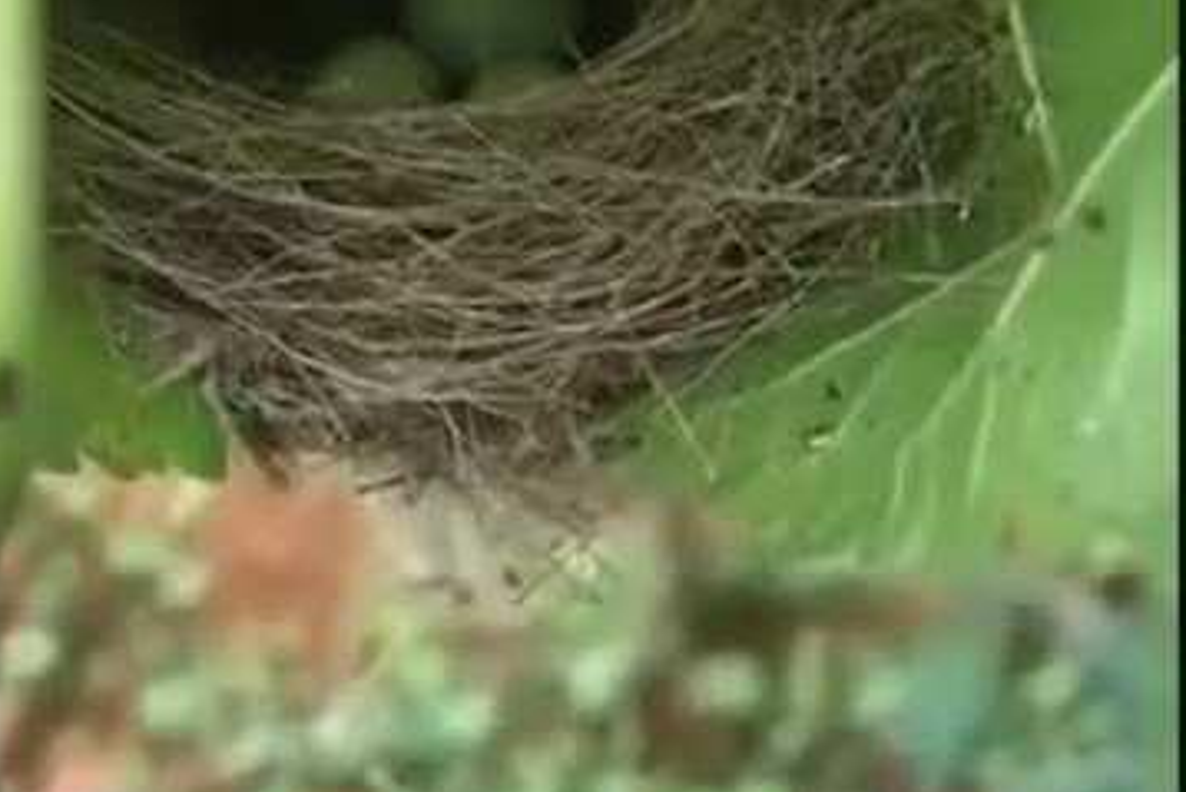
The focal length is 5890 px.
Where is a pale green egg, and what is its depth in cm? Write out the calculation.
Location: (488, 8)
Endpoints: (405, 4), (581, 14)
Apparent size = sqrt((581 - 405)**2 + (14 - 4)**2) = 176 px
Physical size ~ 1.5 cm
Depth = focal length * physical size / apparent size = 5890 * 1.5 / 176 = 50.2 cm
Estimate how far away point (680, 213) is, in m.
0.466
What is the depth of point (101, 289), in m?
0.451
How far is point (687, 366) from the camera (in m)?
0.456
